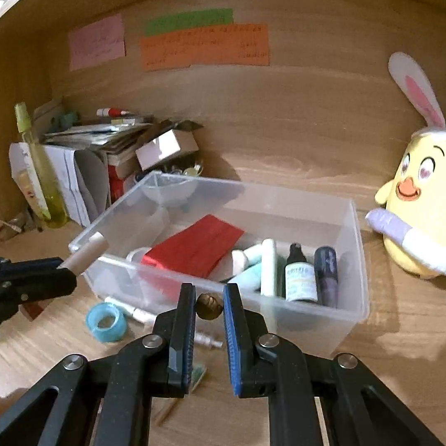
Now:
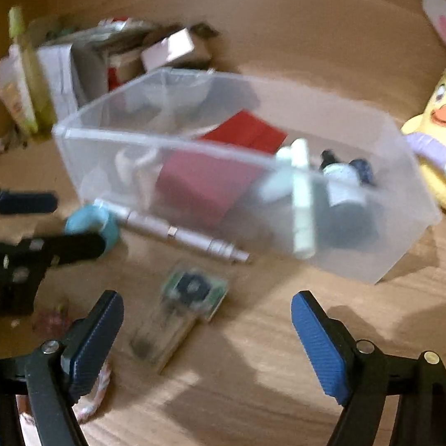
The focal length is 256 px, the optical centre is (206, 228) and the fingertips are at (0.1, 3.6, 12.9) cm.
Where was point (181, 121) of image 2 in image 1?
[174, 213]
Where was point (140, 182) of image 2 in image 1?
[140, 281]
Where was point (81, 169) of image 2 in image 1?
[93, 270]
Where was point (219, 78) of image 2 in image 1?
[200, 180]
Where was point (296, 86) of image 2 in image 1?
[267, 185]
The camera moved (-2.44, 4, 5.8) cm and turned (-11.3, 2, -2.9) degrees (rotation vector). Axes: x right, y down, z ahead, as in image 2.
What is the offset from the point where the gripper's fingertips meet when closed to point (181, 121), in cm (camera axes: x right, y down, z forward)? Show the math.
Same point in image 1: (174, 213)
Lens distortion: too large to triangulate
Depth ≈ 29.4 cm
Right of the camera ≈ -3.0 cm
Down from the camera ≈ -13.2 cm
From the fingertips = (right, down, depth) - fingertips = (-3.0, -13.2, 29.4) - (0.1, 3.6, 12.9) = (-3.1, -16.8, 16.5) cm
Between the fingers? no
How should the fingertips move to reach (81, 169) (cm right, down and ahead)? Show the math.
Same point in image 1: (93, 270)
Lens distortion: too large to triangulate
Depth ≈ 17.8 cm
Right of the camera ≈ -9.7 cm
Down from the camera ≈ -4.6 cm
From the fingertips = (right, down, depth) - fingertips = (-9.7, -4.6, 17.8) - (0.1, 3.6, 12.9) = (-9.8, -8.2, 4.9) cm
Between the fingers? no
